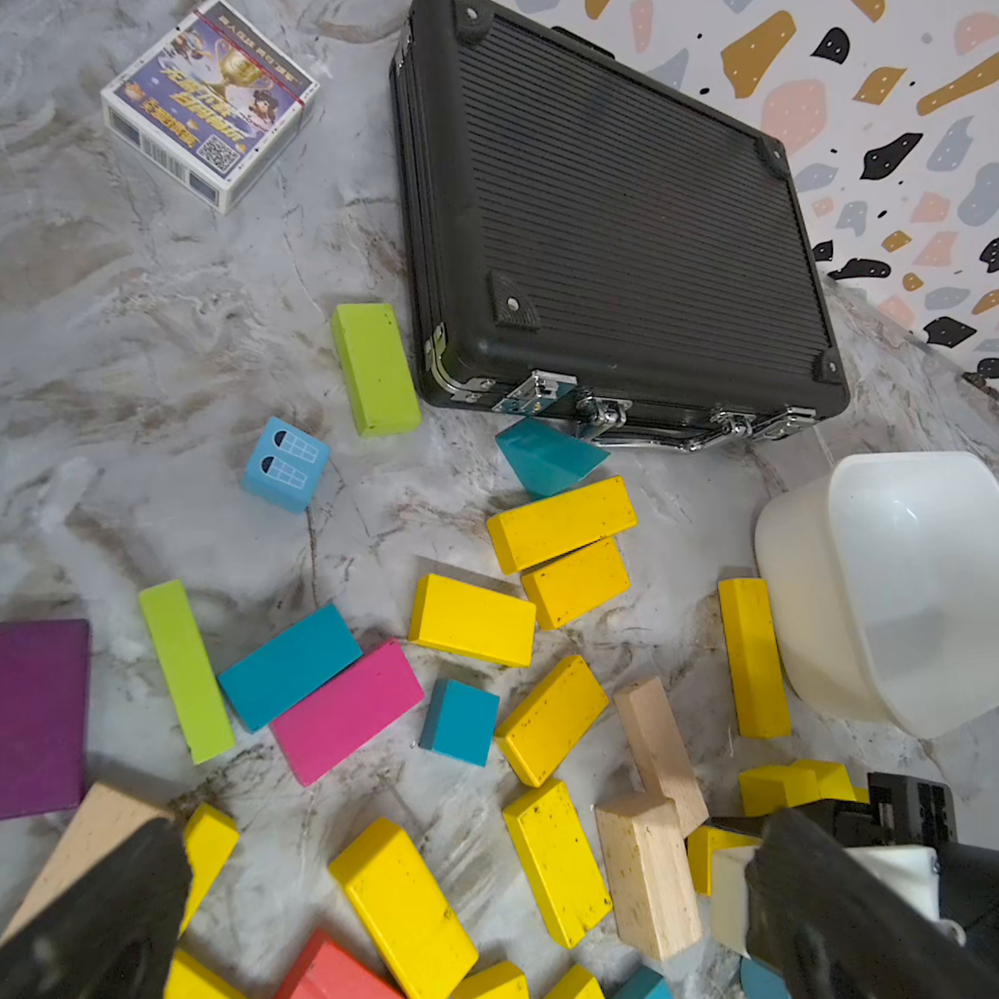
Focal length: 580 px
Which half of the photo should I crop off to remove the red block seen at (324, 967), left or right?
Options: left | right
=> left
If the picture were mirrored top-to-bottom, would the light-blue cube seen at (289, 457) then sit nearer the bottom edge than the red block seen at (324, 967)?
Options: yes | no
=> yes
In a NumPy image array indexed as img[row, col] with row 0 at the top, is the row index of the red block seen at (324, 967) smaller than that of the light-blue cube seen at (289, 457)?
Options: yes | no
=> no
